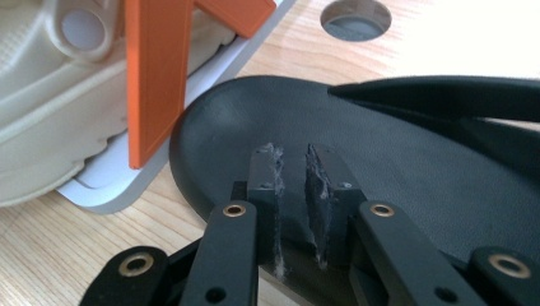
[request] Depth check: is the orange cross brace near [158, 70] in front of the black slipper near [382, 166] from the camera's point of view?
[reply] No
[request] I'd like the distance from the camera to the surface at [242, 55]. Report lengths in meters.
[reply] Roughly 0.184 m from the viewpoint.
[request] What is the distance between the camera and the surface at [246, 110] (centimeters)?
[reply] Somewhere near 13.3 cm.
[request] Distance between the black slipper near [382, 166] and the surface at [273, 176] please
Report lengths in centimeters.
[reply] Roughly 4.5 cm.
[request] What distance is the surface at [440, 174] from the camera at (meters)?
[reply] Estimated at 0.098 m.
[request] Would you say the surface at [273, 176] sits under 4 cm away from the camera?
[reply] No
